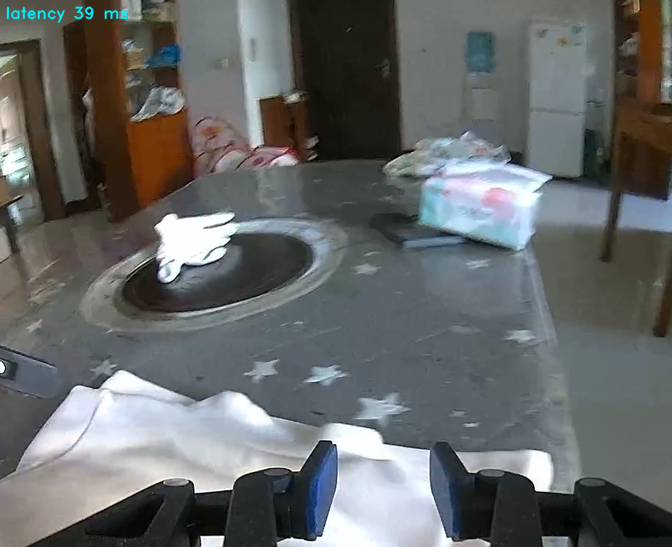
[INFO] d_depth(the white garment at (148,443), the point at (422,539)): 0.07 m
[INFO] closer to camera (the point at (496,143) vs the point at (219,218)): the point at (219,218)
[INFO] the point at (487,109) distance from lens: 3.89 m
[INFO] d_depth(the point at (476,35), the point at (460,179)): 3.18 m
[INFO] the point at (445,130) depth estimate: 4.14 m
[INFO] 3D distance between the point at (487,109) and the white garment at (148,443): 4.28 m
